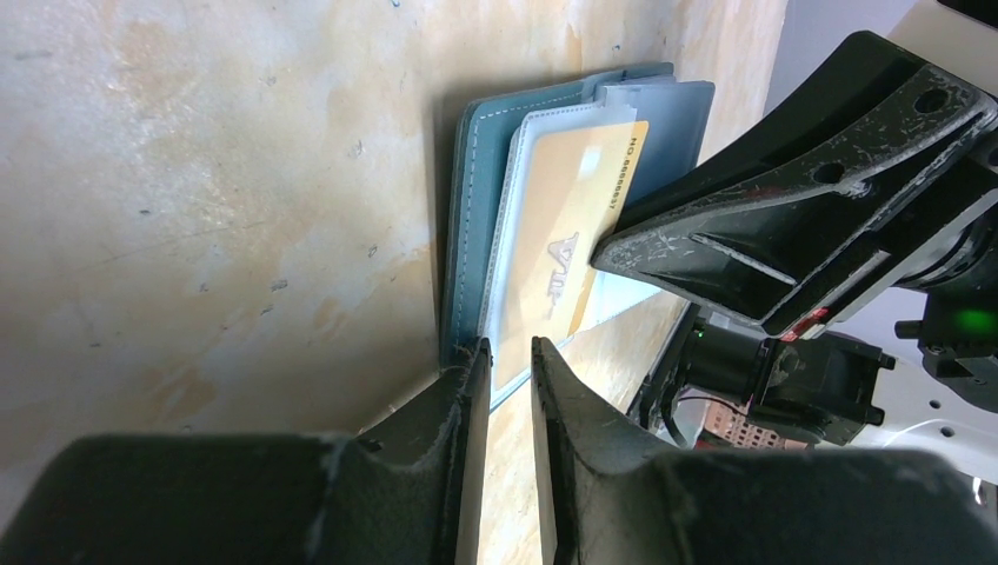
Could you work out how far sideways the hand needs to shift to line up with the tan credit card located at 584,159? 22 millimeters right.
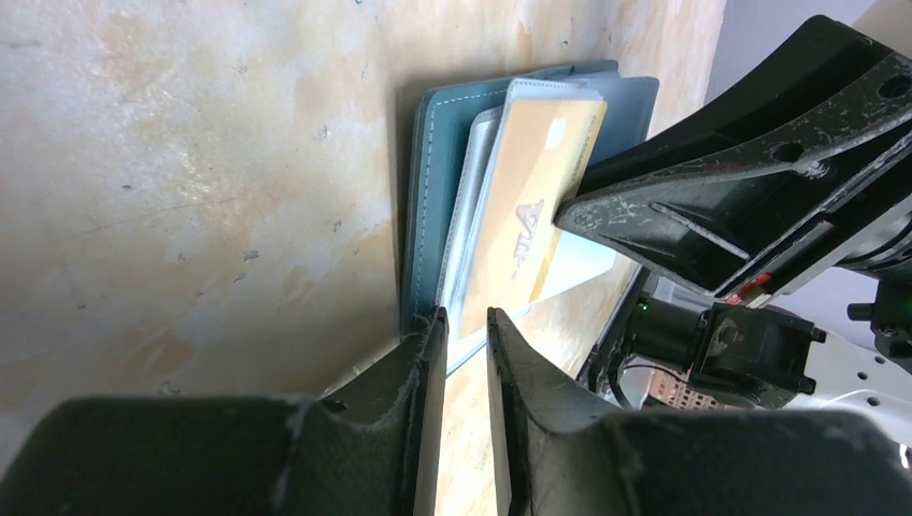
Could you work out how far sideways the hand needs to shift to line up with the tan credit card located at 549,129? 28 millimeters right.
